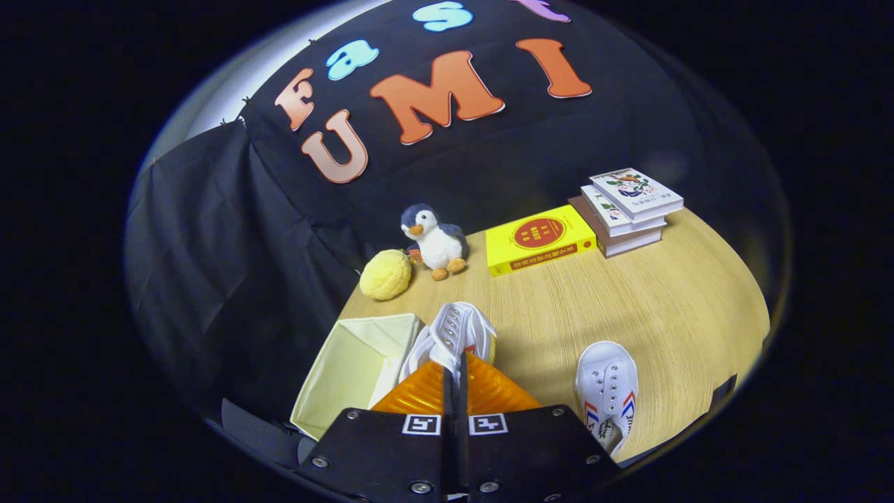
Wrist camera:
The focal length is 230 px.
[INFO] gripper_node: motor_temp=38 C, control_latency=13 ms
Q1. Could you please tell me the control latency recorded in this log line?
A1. The recorded control latency is 13 ms.

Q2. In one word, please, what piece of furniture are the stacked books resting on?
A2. Table

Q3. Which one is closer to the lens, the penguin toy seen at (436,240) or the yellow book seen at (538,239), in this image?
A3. yellow book

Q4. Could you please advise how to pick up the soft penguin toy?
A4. Grip its body gently.

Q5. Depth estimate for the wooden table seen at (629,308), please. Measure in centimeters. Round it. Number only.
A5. 30

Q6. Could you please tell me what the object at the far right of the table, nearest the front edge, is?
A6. It is a white lace-up shoe with red and blue stripes.

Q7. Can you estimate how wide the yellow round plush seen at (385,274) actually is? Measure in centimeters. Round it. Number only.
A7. 15

